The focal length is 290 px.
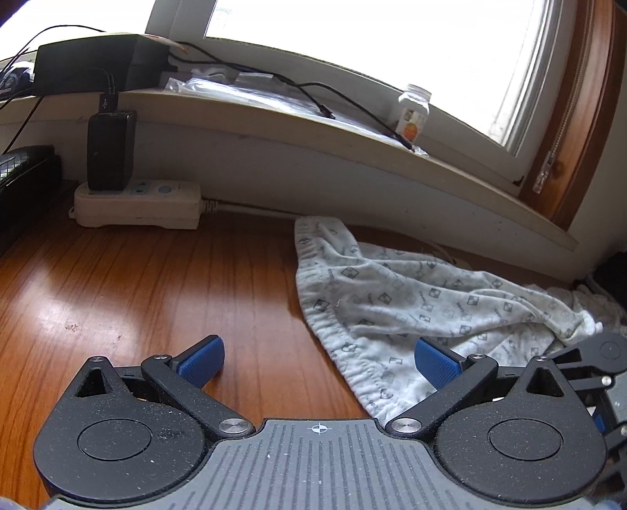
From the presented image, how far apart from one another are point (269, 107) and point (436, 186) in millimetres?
209

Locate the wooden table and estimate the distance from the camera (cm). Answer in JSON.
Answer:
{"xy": [156, 297], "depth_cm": 17.5}

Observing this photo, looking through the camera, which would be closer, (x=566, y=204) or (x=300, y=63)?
(x=300, y=63)

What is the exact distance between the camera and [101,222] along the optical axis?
206mm

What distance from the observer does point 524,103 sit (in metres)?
0.422

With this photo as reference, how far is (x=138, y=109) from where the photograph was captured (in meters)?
0.205

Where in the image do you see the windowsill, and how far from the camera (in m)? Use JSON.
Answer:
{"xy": [352, 145], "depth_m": 0.274}

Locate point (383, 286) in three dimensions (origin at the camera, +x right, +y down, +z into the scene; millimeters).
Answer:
(53, 18, 237)

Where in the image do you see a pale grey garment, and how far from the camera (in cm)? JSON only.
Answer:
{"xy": [415, 297], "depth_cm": 24.3}

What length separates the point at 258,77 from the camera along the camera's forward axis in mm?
300

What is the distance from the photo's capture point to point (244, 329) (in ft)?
0.598

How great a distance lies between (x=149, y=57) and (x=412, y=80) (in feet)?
1.282

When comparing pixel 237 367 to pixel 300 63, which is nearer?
pixel 237 367

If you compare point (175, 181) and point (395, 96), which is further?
point (395, 96)

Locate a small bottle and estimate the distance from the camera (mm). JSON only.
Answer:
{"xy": [413, 114], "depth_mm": 349}

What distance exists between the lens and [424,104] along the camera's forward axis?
348mm

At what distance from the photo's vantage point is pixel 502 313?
0.753 ft

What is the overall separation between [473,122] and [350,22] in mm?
291

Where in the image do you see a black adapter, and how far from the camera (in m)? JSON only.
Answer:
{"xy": [110, 151], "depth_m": 0.189}

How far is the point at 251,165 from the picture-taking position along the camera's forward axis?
29.9 cm

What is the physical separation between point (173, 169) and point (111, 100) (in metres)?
0.110

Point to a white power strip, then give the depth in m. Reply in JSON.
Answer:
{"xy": [137, 204], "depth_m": 0.217}

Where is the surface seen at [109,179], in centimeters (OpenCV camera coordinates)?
(-18.5, -7.5, 20.4)
